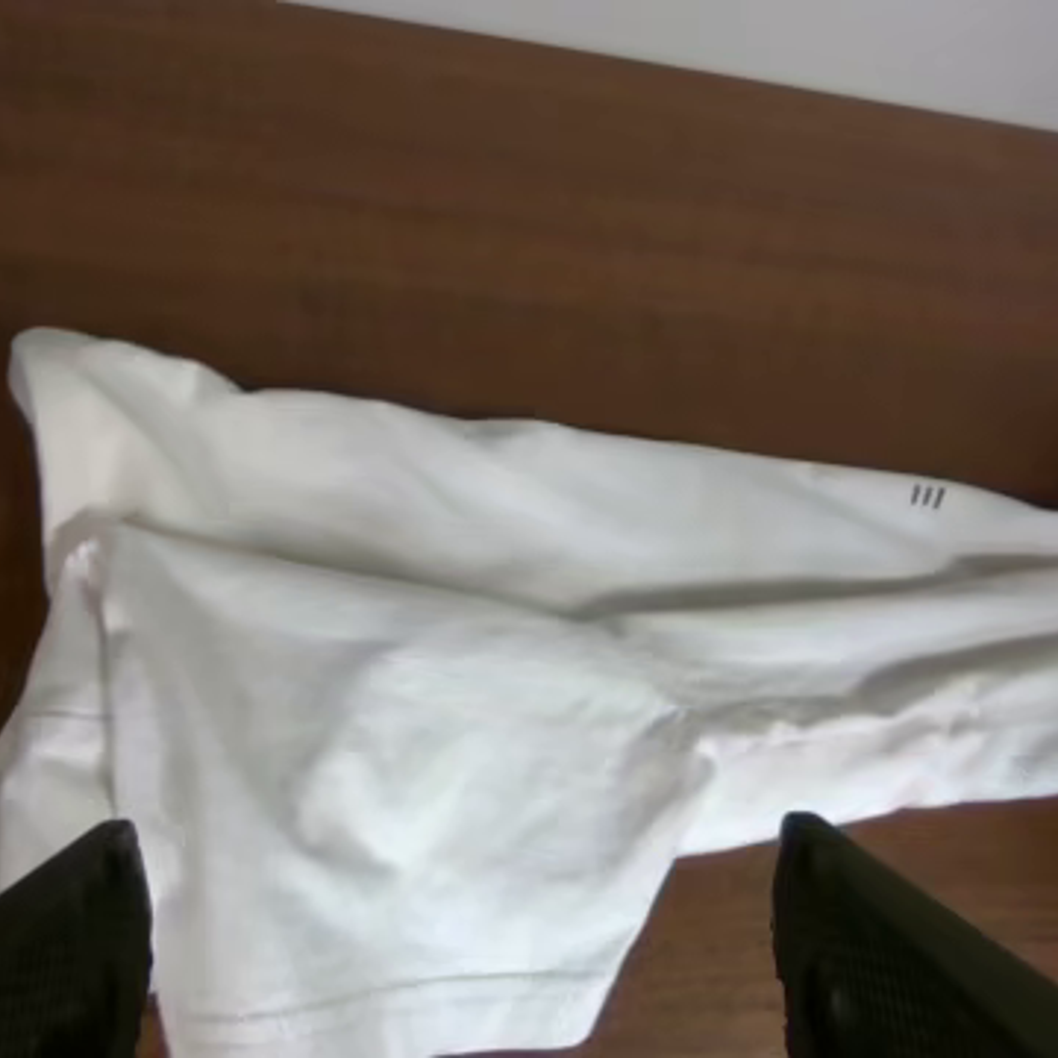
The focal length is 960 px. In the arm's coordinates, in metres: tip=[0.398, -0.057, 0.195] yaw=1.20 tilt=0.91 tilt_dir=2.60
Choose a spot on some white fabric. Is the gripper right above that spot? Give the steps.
White fabric: pixel (468, 662)
Going straight down, the gripper lands at: (307, 933)
Offset right in the picture ~ 0.042 m
Offset up in the picture ~ 0.079 m
Picture right, in the arm's axes = (cos(yaw), sin(yaw)) = (cos(1.20), sin(1.20)) = (0.362, 0.932)
Picture up, in the arm's axes = (-sin(yaw), cos(yaw)) = (-0.932, 0.362)
Move = offset right * picture right + offset up * picture up = 0.042 * (0.362, 0.932) + 0.079 * (-0.932, 0.362) = (-0.058, 0.068) m
Target = tip + move = (0.398, -0.057) + (-0.058, 0.068) = (0.340, 0.011) m
Distance to move = sqrt((-0.058)**2 + 0.068**2) = 0.089 m
Lined up (within 0.02 m)? 0.089 >= 0.02, so no
